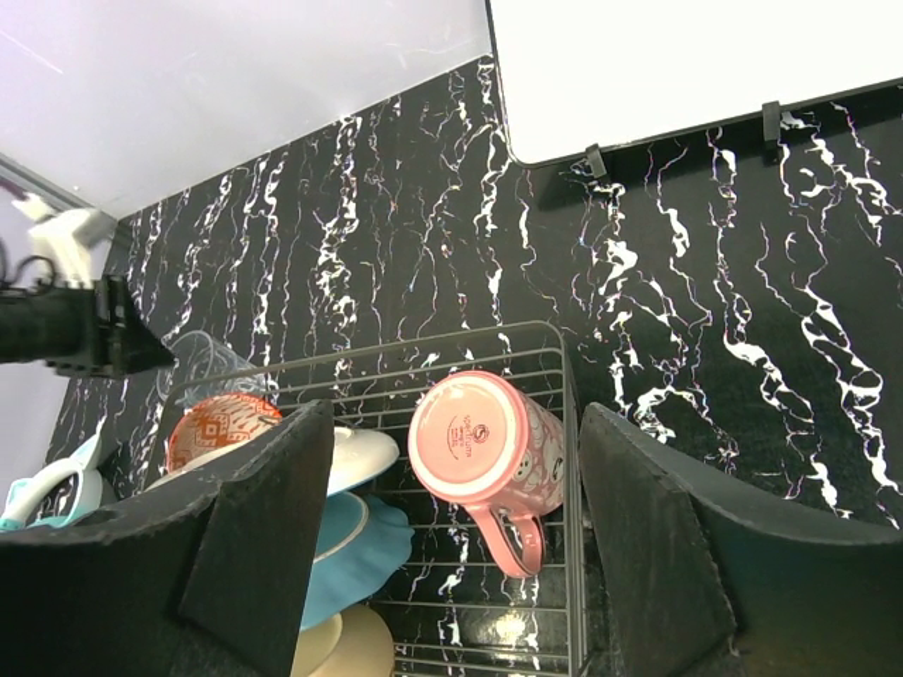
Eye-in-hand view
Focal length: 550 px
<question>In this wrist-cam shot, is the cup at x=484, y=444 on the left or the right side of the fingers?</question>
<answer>Right</answer>
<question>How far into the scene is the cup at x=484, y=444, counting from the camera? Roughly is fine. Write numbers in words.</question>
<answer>Thirty-four centimetres</answer>
